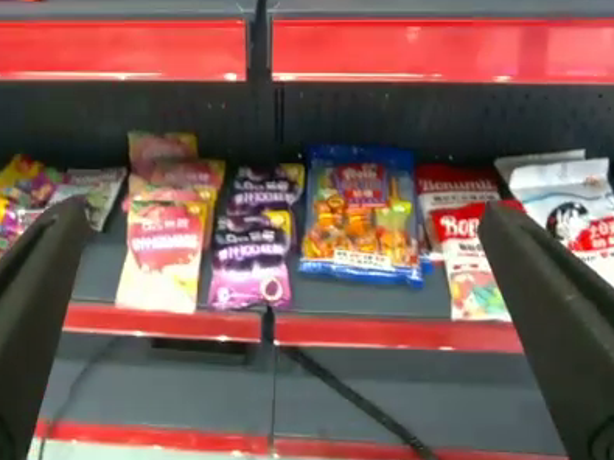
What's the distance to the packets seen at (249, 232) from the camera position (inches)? 28.2 inches.
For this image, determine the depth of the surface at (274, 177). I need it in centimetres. 77.5 centimetres.
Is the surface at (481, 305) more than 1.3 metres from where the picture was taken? No.
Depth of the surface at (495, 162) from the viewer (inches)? 32.3 inches.
